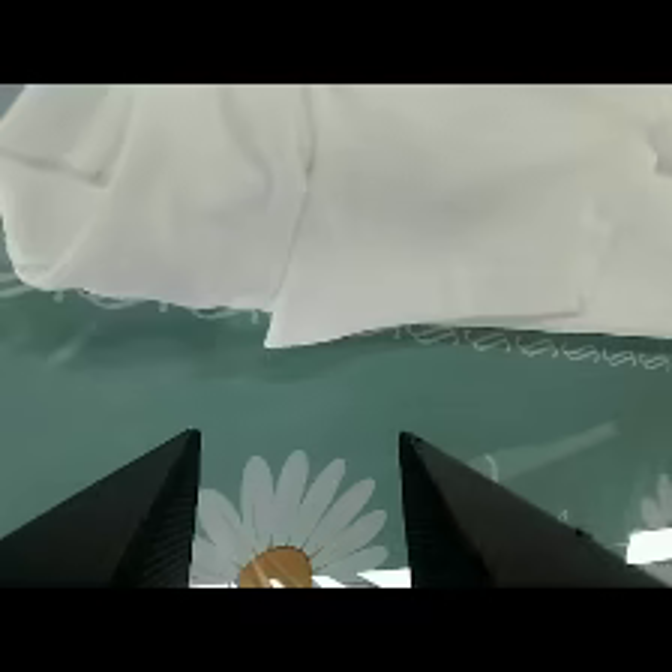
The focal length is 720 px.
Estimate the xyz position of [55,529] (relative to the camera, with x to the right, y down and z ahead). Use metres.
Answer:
(-0.028, 0.020, 0.078)

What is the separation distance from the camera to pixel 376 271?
0.288 metres

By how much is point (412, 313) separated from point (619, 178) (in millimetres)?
138

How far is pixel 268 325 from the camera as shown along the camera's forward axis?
0.267 metres

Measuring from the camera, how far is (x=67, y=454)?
237mm

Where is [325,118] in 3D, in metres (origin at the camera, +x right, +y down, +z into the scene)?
(0.004, -0.083, 0.260)

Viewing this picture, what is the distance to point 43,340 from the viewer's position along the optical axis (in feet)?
0.739

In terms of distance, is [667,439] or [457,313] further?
[667,439]

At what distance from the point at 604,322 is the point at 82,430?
0.269 meters

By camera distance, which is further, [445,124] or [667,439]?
[667,439]

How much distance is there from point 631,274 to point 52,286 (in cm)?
29.2

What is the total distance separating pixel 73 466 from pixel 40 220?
81 mm

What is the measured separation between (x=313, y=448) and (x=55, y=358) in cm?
11.0

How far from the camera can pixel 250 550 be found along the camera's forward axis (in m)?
0.286

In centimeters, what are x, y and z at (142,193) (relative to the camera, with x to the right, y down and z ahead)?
(-5.5, -5.0, 23.1)

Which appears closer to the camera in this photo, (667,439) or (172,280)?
(172,280)

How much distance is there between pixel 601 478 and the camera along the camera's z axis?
0.409 metres

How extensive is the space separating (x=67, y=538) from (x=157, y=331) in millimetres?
172

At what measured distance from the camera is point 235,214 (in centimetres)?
25.0

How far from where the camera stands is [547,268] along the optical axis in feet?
1.120

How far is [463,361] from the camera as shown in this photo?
326 mm
